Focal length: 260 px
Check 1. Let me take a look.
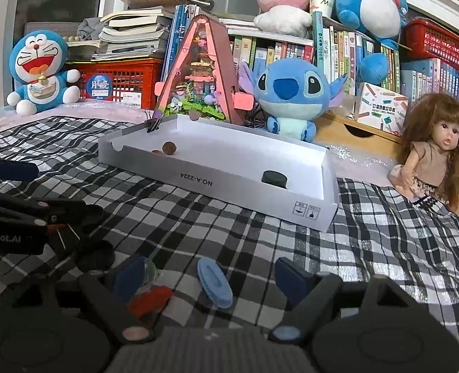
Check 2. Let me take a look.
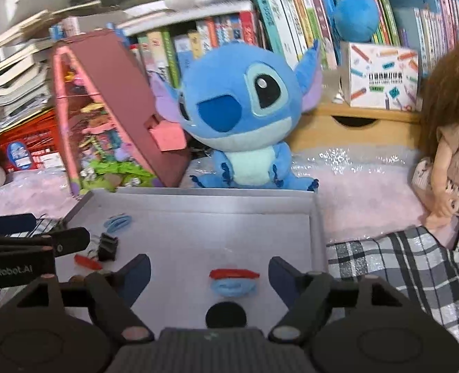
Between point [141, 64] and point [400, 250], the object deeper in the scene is point [141, 64].
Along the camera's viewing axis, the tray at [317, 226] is 235 millimetres out.
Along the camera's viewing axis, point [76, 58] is 233 millimetres out.
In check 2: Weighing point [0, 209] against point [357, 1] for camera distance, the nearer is point [357, 1].
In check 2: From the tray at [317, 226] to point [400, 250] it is 95 millimetres.
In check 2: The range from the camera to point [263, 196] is 282 millimetres.
